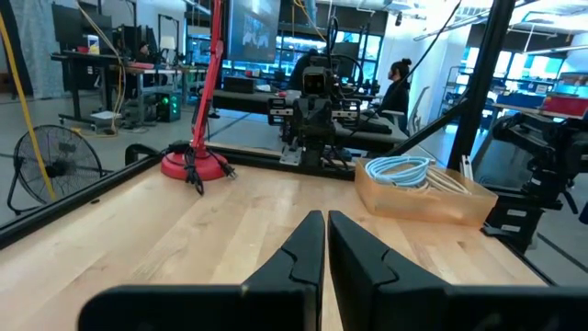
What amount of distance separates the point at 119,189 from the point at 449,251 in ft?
1.957

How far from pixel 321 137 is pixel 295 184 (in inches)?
6.30

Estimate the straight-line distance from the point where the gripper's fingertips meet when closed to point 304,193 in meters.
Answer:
0.538

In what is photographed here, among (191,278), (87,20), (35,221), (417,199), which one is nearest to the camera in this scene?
(191,278)

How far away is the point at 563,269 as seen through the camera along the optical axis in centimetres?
204.0

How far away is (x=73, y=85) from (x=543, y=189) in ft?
16.759

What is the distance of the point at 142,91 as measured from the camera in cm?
424.8

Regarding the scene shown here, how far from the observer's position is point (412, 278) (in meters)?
0.060

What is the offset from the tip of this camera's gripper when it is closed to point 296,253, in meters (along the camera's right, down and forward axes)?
(-0.010, 0.001, -0.038)

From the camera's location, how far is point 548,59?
4358 mm

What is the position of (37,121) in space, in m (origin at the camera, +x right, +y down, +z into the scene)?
(-3.206, -0.578, 3.637)

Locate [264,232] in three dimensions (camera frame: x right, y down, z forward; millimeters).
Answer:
(-52, 102, 479)

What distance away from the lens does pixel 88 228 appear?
1.414 ft

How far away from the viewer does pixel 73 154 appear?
2014 millimetres

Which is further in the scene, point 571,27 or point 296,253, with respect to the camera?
point 571,27

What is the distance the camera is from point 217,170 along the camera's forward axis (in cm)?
67.4

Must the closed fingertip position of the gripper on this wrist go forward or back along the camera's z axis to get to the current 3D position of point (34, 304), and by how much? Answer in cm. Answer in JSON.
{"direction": "forward", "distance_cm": 18.8}

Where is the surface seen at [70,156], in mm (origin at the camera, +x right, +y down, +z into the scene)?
(-1548, -81, 2014)

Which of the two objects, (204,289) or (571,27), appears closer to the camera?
(204,289)

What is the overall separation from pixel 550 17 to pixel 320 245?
606.9 centimetres

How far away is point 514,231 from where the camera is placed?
810 millimetres

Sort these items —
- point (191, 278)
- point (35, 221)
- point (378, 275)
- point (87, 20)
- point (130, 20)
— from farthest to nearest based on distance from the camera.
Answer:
point (130, 20)
point (87, 20)
point (35, 221)
point (191, 278)
point (378, 275)

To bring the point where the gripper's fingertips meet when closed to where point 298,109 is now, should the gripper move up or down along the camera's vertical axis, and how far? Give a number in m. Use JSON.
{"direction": "up", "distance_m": 0.132}

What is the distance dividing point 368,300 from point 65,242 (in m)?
0.471

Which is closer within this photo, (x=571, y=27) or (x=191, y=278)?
(x=191, y=278)

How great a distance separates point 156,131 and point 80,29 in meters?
1.654

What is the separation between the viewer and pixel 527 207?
2.525 feet
